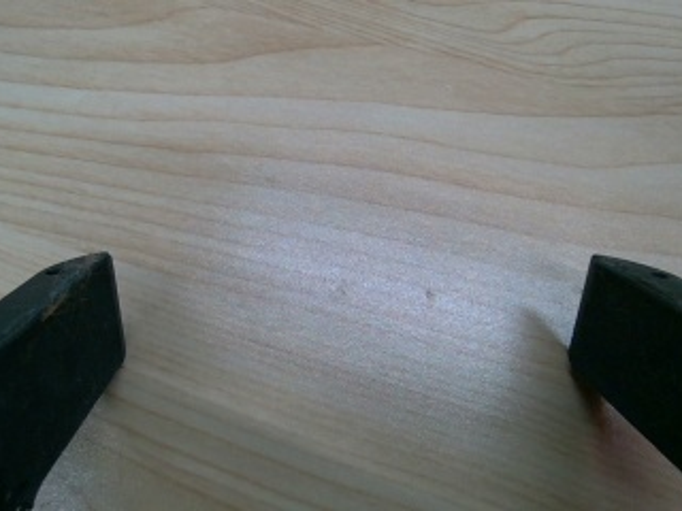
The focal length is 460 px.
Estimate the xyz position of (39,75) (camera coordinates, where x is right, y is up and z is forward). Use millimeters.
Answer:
(-84, 50, 121)

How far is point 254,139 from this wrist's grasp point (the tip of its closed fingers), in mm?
44

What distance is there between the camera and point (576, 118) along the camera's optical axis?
4.97 inches

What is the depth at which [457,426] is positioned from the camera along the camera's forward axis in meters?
0.091

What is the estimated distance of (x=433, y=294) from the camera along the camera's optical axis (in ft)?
0.335

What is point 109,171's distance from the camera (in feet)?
0.360

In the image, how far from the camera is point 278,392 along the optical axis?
91 mm

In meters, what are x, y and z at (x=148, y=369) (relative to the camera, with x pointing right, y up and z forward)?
(-0.039, -0.023, 0.091)

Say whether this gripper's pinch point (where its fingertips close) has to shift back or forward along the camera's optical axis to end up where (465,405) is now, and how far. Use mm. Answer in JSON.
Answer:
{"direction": "back", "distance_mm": 20}

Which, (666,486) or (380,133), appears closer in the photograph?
(666,486)

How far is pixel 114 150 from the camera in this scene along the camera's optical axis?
11.2 centimetres

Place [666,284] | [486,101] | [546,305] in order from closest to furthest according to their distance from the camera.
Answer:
1. [666,284]
2. [546,305]
3. [486,101]

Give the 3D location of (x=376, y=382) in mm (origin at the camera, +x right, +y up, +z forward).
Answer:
(7, -25, 93)

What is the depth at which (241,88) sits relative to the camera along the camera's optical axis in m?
0.123

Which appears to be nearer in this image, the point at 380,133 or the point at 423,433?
the point at 423,433

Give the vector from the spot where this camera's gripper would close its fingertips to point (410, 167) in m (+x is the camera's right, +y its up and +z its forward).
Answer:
(0.017, 0.030, 0.003)

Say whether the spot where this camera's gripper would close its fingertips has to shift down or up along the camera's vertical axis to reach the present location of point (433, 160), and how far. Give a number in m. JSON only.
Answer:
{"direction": "up", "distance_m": 0.032}

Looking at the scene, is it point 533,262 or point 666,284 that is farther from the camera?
point 533,262

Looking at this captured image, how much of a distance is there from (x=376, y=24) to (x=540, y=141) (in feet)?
0.190

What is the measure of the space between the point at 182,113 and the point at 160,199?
26 mm

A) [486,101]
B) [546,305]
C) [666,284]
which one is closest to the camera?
[666,284]

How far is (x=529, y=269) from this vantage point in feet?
0.349

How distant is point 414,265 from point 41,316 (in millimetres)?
73

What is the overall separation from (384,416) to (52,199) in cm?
9.1

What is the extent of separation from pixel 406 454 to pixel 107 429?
0.057 meters

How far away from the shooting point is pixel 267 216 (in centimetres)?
10.8

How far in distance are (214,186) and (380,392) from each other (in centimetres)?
6.1
